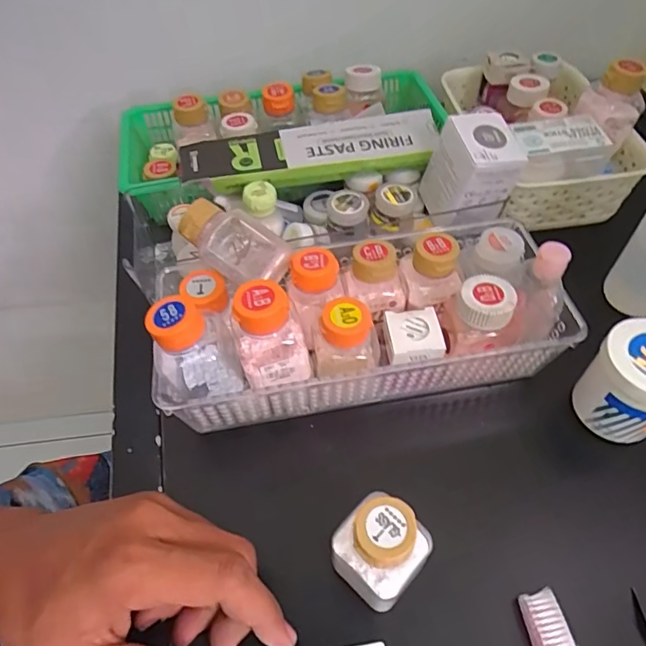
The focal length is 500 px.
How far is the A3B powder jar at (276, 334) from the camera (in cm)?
29.9
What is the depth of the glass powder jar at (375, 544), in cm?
25.6
